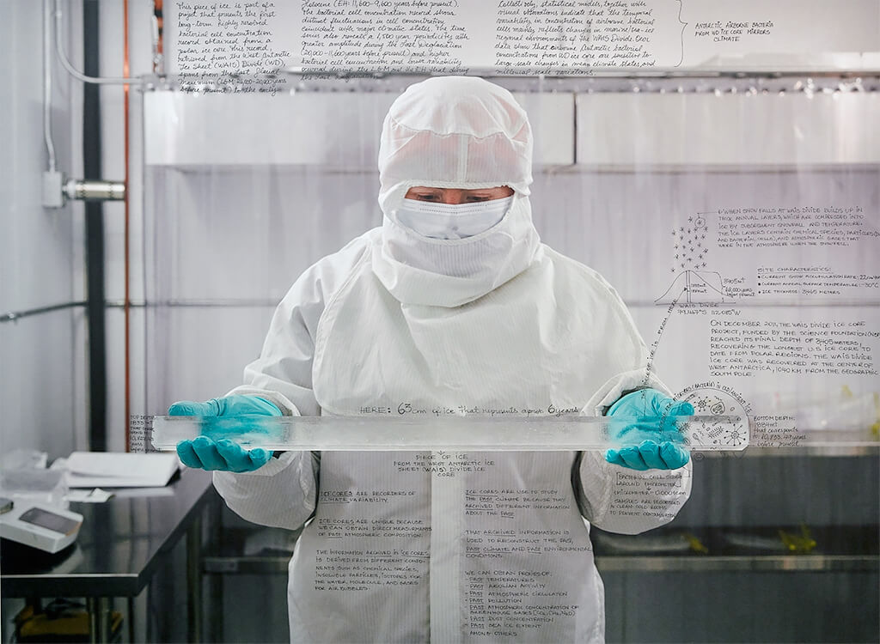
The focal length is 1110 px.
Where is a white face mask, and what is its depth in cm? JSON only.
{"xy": [451, 217], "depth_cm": 138.0}
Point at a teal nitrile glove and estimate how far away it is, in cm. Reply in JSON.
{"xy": [223, 447], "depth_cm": 130.3}
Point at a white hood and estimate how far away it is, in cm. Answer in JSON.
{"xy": [454, 159], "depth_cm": 137.0}
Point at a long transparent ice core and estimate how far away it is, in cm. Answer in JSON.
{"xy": [451, 433], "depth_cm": 135.1}
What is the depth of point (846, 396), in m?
1.51
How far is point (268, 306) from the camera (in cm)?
150.4
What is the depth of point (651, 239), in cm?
148.4
